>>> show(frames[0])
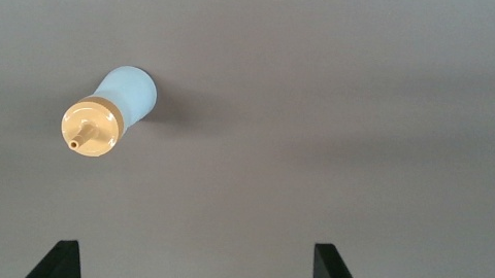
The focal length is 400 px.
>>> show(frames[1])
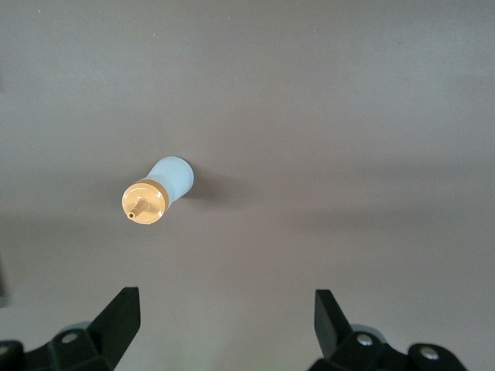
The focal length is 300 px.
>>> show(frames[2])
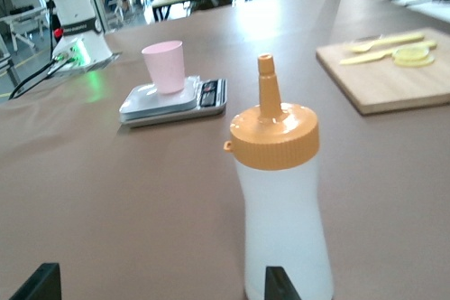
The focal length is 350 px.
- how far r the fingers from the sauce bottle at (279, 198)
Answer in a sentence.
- I estimate 0.09 m.
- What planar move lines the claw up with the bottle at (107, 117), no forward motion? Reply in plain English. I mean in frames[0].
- 0.10 m to the left and 0.03 m up to line up with the bottle at (107, 117).
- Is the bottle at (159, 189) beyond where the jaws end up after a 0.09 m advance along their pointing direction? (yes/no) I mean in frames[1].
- yes
